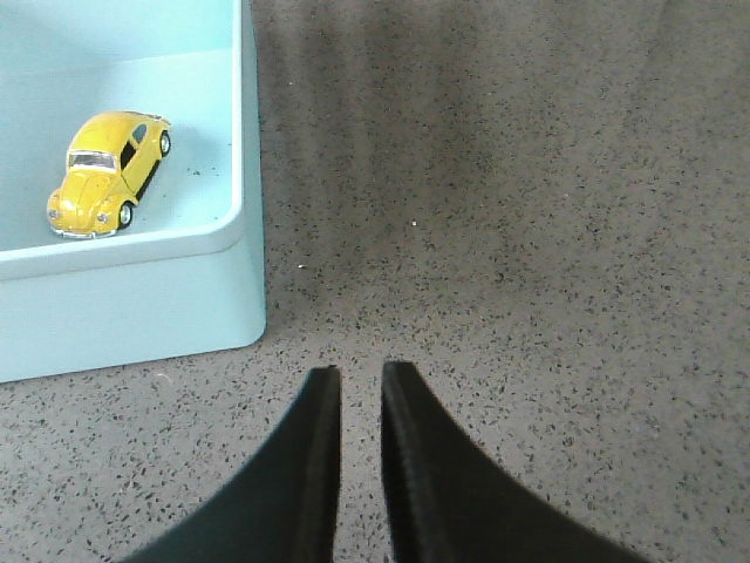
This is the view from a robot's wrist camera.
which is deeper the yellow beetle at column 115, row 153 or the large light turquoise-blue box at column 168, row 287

yellow beetle

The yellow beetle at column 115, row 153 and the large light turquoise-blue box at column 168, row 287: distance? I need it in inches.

6.0

